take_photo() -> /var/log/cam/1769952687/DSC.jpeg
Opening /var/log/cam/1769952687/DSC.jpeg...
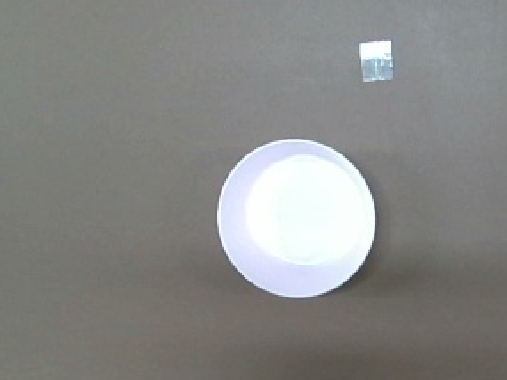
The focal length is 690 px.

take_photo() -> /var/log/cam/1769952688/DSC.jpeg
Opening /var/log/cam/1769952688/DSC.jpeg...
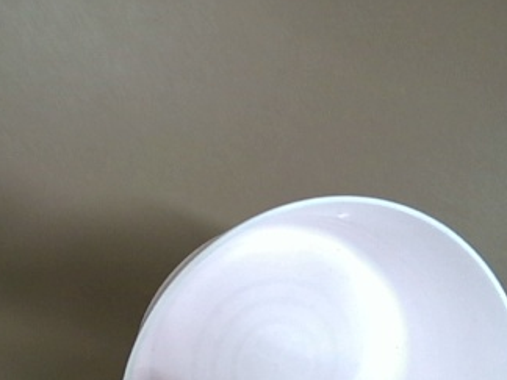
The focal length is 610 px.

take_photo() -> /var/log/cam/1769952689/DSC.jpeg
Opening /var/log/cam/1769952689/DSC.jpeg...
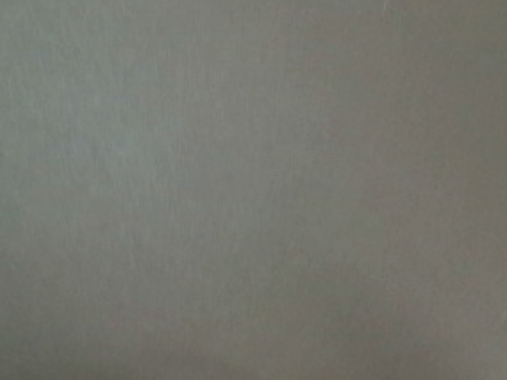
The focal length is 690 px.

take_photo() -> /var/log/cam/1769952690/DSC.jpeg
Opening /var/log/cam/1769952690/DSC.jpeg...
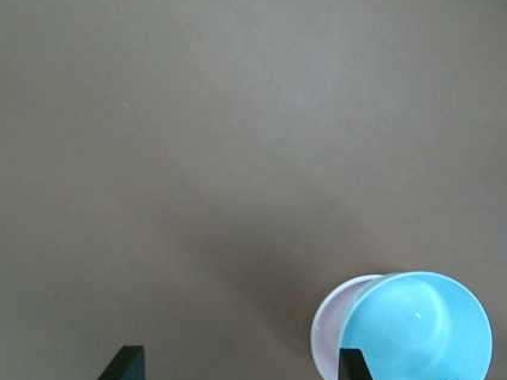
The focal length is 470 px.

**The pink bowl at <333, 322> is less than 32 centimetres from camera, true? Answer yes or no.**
no

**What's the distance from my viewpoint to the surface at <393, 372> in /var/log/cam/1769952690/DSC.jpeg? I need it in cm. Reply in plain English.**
It's 44.2 centimetres away.

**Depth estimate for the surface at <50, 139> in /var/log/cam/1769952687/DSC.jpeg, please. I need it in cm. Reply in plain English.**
Estimated at 60.1 centimetres.

